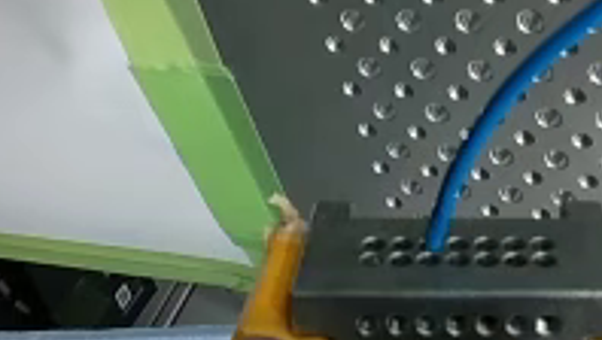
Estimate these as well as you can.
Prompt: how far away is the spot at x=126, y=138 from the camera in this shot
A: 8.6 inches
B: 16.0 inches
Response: B

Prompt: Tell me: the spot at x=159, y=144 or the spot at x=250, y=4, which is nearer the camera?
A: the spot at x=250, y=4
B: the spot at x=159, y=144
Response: A

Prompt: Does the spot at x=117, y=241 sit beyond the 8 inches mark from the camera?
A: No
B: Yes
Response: B

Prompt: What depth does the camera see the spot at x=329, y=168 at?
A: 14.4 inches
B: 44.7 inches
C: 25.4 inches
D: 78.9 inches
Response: A

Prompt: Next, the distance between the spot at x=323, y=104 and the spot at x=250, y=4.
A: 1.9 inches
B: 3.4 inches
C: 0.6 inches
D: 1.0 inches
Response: A

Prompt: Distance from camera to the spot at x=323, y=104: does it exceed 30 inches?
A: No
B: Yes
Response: A

